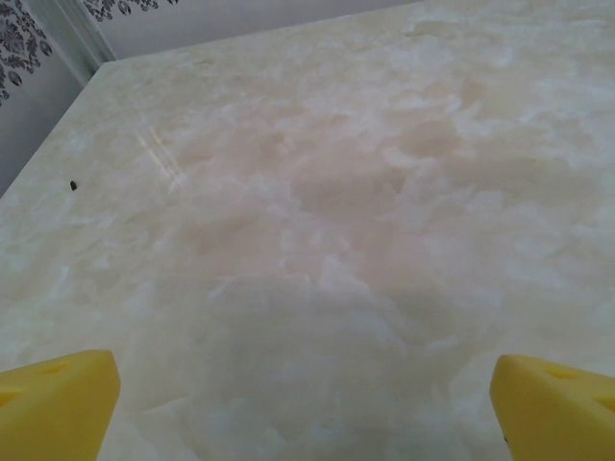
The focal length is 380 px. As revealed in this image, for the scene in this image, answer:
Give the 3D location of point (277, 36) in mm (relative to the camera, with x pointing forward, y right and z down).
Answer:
(373, -24, -196)

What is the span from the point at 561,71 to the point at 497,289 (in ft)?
0.609

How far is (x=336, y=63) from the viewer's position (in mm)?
320

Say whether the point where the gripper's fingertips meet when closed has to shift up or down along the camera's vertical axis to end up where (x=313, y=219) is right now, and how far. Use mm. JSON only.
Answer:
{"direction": "up", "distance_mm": 43}

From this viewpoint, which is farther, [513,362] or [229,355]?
[229,355]

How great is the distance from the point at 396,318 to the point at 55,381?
14.3cm

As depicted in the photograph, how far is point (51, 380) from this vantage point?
0.074 meters

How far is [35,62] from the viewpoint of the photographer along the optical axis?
0.376 metres

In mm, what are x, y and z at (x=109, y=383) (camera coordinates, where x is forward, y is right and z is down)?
(91, -47, 36)

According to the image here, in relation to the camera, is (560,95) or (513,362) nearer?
(513,362)

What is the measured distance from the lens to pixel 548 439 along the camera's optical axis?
74 millimetres

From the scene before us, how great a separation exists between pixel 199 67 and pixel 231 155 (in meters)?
0.150

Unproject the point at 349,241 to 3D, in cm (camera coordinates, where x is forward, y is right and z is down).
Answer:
(21.4, 2.7, 0.4)

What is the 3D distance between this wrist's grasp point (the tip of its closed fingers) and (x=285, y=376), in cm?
8.8

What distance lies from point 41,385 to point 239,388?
0.115 metres

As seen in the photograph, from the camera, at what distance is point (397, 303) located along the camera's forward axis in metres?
0.185

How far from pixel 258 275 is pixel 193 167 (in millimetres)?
114

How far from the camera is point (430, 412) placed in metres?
0.153

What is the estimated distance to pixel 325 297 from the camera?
0.196 meters

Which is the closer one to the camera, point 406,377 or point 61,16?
point 406,377

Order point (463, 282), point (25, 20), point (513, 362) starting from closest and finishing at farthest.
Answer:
point (513, 362), point (463, 282), point (25, 20)

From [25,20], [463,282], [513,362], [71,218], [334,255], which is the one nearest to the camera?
[513,362]

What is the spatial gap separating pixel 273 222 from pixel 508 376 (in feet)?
0.545

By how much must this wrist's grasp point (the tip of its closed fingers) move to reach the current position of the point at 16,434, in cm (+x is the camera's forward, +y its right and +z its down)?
(-3.0, -4.9, 0.0)

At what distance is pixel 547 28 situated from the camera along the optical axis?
28.9 centimetres

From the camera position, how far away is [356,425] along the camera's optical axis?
6.16 inches

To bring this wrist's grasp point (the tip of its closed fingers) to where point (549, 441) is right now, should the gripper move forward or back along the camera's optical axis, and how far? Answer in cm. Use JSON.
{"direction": "back", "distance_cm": 2.0}
